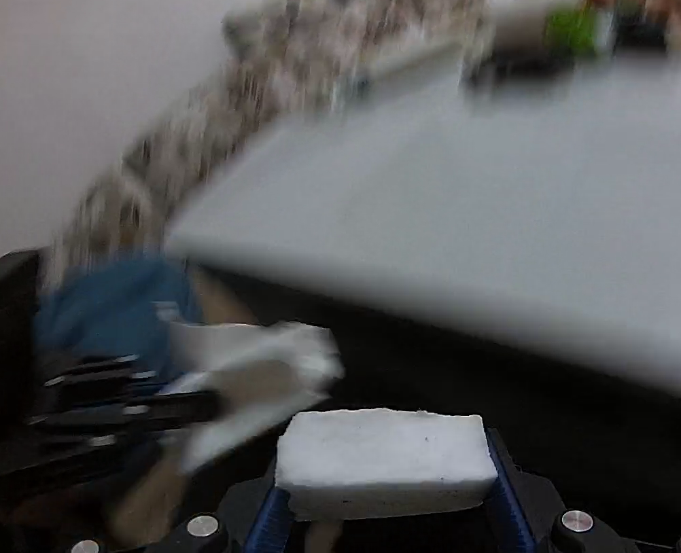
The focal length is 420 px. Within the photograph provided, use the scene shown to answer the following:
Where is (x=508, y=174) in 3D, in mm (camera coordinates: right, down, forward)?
(79, -51, 186)

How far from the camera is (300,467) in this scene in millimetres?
92

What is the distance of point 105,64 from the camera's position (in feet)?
4.152

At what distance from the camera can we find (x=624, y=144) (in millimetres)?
161

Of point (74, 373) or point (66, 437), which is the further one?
point (74, 373)

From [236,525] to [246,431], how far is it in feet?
0.432

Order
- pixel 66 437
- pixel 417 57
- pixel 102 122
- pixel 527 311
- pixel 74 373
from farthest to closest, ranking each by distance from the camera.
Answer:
pixel 102 122, pixel 417 57, pixel 74 373, pixel 66 437, pixel 527 311

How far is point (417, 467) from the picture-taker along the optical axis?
91mm

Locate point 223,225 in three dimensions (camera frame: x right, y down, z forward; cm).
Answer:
(-9.9, -4.4, 34.3)

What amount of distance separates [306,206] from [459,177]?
0.353ft

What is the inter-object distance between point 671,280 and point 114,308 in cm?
100.6

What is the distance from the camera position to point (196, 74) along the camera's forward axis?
1489mm

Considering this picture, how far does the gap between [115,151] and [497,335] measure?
5.153 feet

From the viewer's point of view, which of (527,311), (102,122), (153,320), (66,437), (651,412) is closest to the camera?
(651,412)

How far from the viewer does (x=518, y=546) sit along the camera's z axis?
6.4cm

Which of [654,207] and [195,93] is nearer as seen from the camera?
[654,207]

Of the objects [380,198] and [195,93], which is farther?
[195,93]

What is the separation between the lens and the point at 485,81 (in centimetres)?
29.0

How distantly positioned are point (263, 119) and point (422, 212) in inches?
57.41

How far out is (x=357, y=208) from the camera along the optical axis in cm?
23.5

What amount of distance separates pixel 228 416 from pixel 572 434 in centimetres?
17.0

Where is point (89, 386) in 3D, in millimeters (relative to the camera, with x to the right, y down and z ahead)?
(-156, 60, 215)

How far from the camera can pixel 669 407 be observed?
79 mm
